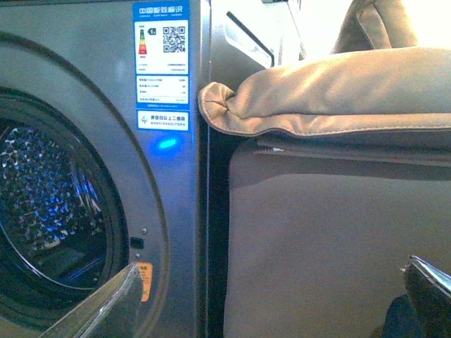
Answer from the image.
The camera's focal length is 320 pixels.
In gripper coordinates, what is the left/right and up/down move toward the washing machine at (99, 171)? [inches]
7.6 inches to the left, then 4.4 inches down
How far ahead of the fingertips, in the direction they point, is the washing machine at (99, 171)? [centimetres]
30.2 centimetres
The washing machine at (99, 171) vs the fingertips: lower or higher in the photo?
higher
